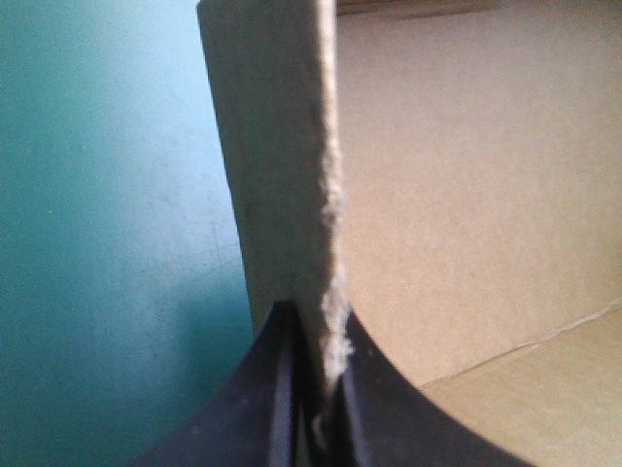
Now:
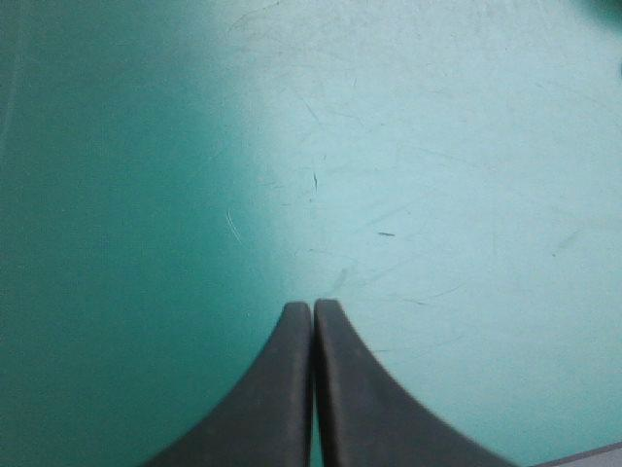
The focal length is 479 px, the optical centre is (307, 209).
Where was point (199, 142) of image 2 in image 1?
out of view
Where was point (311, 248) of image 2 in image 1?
out of view
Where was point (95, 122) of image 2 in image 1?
out of view
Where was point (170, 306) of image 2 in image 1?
out of view
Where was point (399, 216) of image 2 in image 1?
out of view
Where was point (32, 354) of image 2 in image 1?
out of view
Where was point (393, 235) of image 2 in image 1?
out of view
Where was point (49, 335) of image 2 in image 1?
out of view
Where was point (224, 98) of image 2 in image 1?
out of view
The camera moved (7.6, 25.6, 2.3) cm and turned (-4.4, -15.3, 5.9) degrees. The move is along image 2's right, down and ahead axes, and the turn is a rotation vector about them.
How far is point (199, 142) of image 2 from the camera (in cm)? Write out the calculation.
Match in image 1: out of view, so can't triangulate
Depth ≈ 28.4 cm
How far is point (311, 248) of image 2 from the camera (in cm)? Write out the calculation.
Match in image 1: out of view, so can't triangulate
Depth ≈ 26.6 cm
